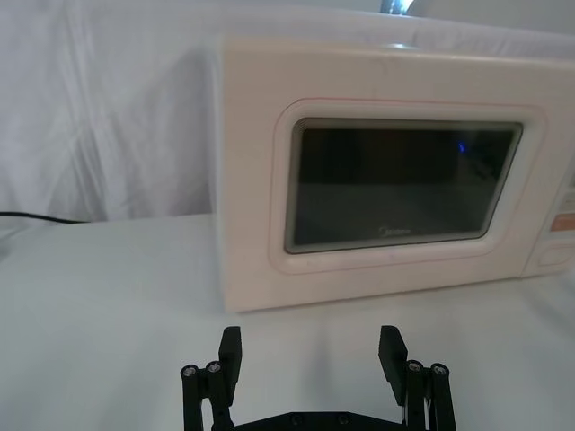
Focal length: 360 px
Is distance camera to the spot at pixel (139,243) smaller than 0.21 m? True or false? false
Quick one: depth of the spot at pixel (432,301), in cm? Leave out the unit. 39.2
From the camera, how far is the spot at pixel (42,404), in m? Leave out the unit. 0.261
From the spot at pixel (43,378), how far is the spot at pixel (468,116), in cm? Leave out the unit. 41.4
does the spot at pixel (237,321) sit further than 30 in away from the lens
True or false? false
